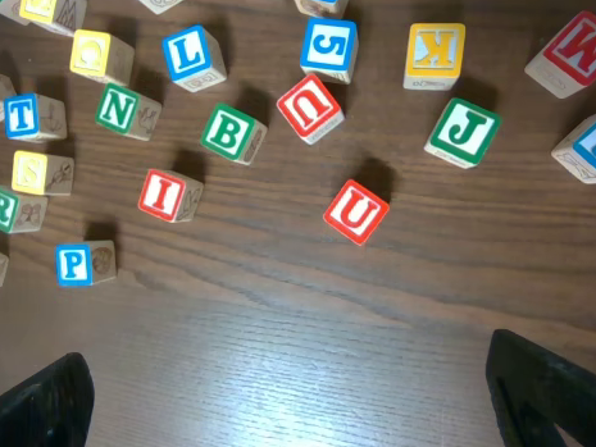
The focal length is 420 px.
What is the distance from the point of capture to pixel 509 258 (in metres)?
0.268

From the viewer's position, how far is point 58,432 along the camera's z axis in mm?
80

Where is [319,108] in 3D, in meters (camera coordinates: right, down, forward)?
(0.013, -0.071, 0.256)

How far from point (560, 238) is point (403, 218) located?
0.308ft

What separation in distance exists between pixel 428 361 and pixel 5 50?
0.411 meters

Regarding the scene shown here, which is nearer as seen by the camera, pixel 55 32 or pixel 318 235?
pixel 318 235

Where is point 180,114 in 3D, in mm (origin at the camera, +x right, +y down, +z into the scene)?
(-88, -81, 305)

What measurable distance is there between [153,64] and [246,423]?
0.915ft

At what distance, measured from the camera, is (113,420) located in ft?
1.087

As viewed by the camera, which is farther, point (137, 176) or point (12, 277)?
point (12, 277)

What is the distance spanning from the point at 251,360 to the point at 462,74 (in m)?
0.242

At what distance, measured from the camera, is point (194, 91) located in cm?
30.1

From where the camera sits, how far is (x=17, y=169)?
302 mm

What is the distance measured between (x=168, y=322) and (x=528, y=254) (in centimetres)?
25.5

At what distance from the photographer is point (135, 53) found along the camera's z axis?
12.19 inches

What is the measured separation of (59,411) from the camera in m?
0.080

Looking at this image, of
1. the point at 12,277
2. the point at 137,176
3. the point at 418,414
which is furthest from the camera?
the point at 12,277

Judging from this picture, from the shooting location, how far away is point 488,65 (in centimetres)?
26.4

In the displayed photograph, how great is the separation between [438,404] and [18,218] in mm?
335

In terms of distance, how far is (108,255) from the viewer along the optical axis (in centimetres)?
31.4

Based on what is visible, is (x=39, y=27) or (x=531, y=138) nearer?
(x=531, y=138)

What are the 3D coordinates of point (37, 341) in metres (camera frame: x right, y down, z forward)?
(-0.223, 0.101, 0.342)

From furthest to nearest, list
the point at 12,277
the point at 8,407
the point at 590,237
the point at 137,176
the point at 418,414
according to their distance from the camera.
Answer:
the point at 12,277, the point at 137,176, the point at 418,414, the point at 590,237, the point at 8,407
